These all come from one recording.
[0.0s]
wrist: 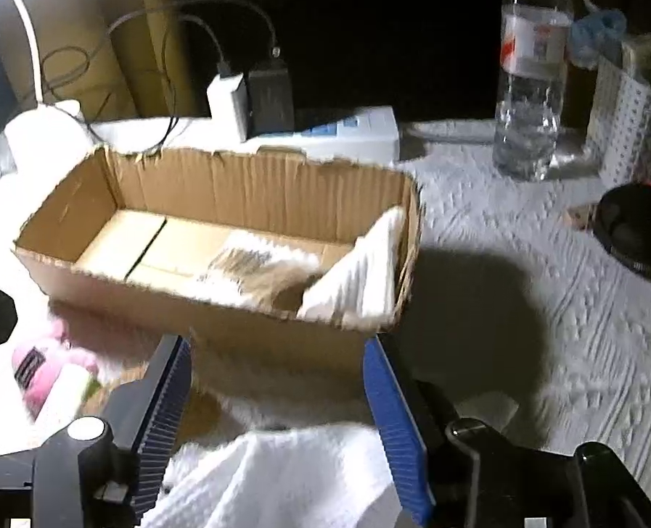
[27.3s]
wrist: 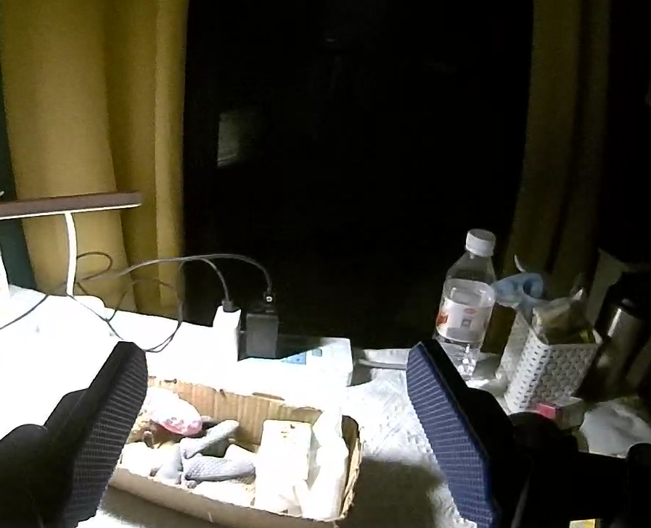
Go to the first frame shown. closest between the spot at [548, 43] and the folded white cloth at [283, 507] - the folded white cloth at [283, 507]
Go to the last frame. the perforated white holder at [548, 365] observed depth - 48.8 cm
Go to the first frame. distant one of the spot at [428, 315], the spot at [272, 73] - the spot at [272, 73]
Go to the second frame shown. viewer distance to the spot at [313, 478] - 37.2 cm
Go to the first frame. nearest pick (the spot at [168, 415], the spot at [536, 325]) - the spot at [168, 415]
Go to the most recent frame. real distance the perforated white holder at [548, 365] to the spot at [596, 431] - 11.4 cm
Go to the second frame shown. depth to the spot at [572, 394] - 51.6 cm
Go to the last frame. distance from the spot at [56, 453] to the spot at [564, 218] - 114.3 cm
